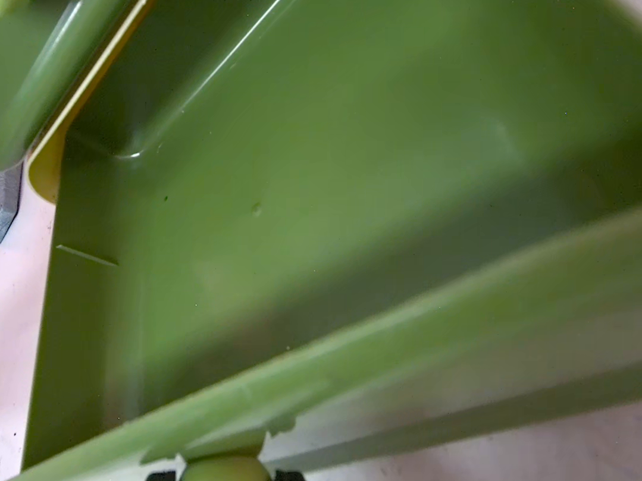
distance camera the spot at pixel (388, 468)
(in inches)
Around 4.5 inches.
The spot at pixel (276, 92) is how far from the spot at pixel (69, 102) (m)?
I'd say 0.084 metres.
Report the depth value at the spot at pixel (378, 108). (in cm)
It's 13.0 centimetres away.
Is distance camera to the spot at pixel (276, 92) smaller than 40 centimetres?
yes
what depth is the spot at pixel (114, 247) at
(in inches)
Approximately 6.9 inches.
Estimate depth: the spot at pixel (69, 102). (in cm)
It's 14.8 centimetres away.
